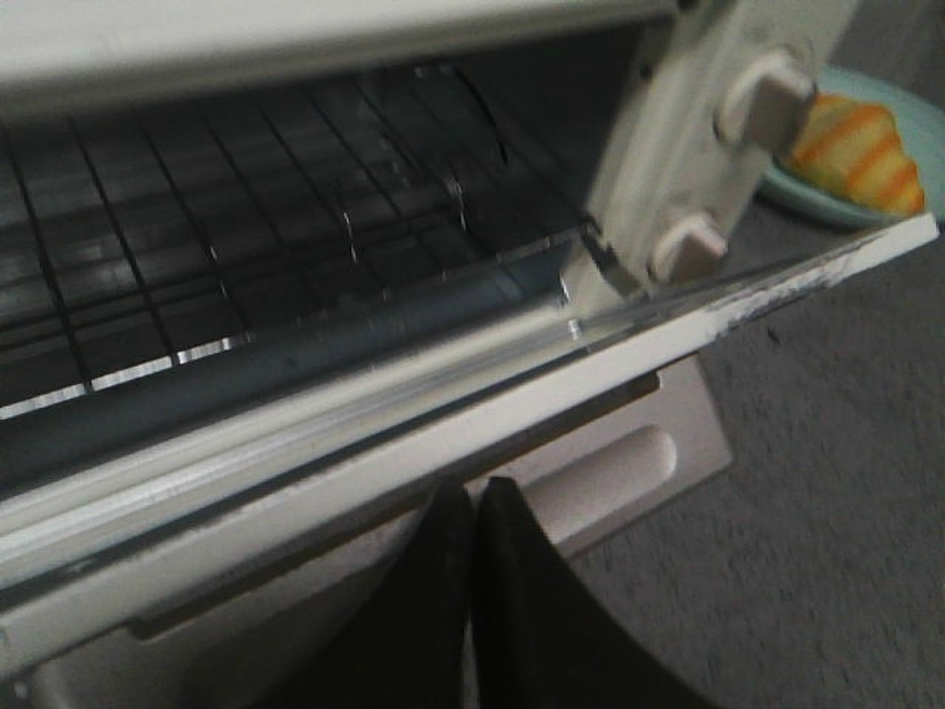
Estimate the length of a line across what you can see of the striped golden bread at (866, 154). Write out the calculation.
Actual size ≈ 6.2 cm
Edges: (845, 198), (888, 111)
Apparent size = √((888 - 845)² + (198 - 111)²) = 97 px
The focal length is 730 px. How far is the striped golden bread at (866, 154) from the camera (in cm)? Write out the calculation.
Distance = focal length · actual size / apparent size = 730 · 6.2 / 97 = 46.7 cm
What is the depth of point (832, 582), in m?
0.295
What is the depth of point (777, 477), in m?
0.327
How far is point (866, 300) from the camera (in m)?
0.415
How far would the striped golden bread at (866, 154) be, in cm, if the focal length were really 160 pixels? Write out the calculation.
Distance = focal length · actual size / apparent size = 160 · 6.2 / 97 = 10.2 cm
